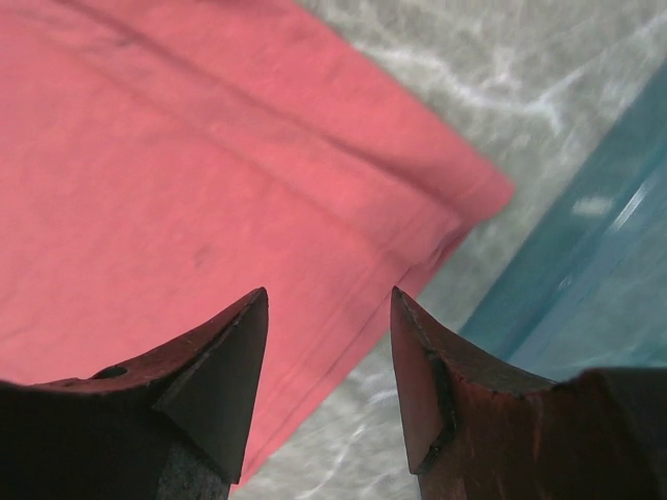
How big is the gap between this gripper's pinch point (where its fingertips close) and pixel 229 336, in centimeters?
5.4

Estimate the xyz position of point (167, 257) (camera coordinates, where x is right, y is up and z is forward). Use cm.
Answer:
(-9.9, -0.6, 23.2)

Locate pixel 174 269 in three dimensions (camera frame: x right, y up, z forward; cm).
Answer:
(-9.6, -1.2, 23.5)

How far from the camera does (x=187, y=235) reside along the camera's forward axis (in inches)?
8.97

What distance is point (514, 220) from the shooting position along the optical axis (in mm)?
233

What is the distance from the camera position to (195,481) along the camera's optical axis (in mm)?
80

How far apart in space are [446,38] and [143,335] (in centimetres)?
23.8

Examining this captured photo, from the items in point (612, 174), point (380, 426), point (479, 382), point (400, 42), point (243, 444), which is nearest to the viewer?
point (479, 382)

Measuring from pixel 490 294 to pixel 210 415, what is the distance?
0.200 metres

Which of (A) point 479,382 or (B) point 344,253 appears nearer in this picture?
(A) point 479,382

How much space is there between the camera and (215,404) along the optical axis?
90 millimetres

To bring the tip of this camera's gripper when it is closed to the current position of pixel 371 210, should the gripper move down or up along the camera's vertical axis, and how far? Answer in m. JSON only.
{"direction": "up", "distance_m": 0.037}

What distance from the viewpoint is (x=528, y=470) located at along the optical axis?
45 millimetres

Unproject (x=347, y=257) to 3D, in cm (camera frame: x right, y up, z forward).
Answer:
(0.3, -0.6, 23.6)

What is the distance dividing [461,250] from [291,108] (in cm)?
12.3

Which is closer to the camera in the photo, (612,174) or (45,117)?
(45,117)

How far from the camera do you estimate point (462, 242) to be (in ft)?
0.776

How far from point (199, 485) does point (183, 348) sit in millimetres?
28

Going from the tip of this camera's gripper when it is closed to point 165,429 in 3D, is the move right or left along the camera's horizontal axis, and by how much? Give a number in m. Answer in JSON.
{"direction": "left", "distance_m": 0.023}

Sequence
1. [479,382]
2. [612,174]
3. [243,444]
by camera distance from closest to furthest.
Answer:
[479,382] < [243,444] < [612,174]

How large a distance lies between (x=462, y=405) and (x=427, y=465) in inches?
1.38

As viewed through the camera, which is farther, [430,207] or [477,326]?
[477,326]

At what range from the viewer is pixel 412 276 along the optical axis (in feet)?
0.793

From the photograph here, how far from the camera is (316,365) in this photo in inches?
10.27

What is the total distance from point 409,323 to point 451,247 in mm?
138

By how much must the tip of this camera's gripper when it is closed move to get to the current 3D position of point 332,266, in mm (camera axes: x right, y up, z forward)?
(0, 8, 88)

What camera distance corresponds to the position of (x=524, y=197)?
22.8 centimetres
